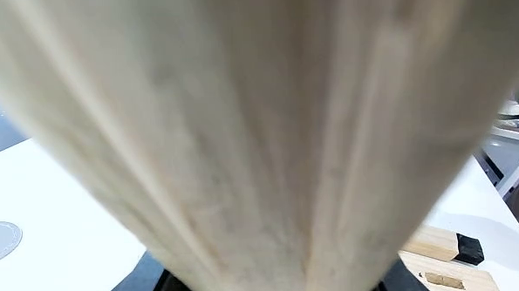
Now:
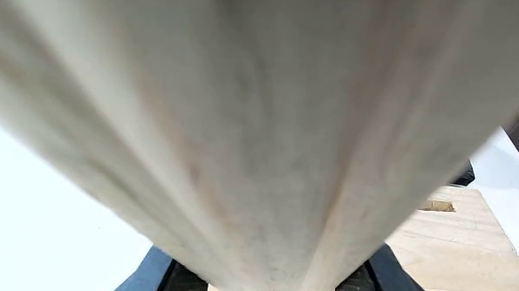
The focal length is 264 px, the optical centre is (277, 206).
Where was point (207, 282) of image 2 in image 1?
on the gripper
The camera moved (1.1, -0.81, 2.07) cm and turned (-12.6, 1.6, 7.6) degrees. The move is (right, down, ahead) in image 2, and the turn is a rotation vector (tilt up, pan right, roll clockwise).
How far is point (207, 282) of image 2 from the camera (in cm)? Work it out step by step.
In image 1: it moves with the camera, so can't triangulate
Depth ≈ 7.7 cm
